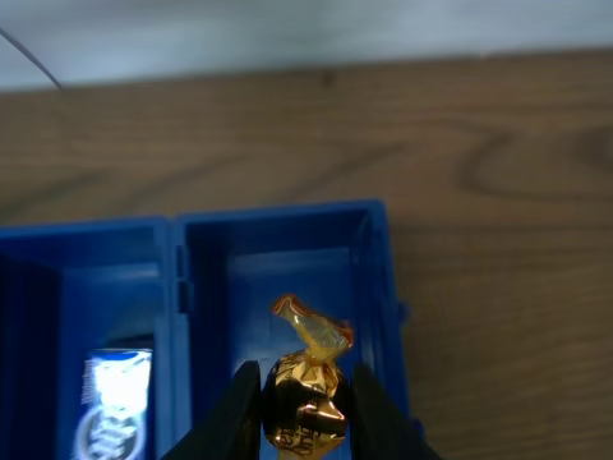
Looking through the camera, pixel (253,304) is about 26.5 centimeters away.
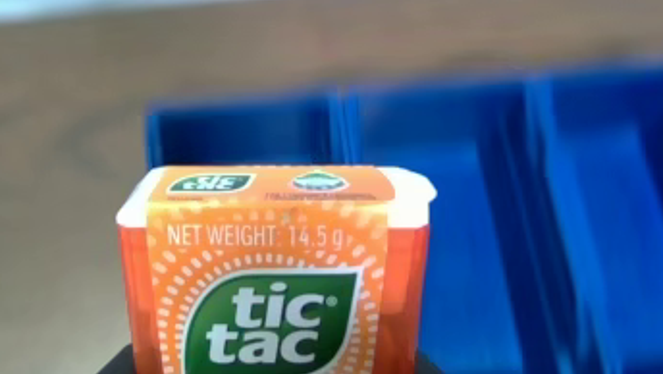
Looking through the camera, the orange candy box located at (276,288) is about 6.9 centimeters away.
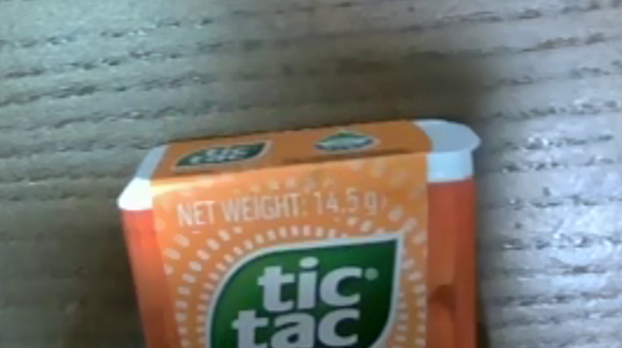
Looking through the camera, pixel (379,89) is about 9.4 centimeters away.
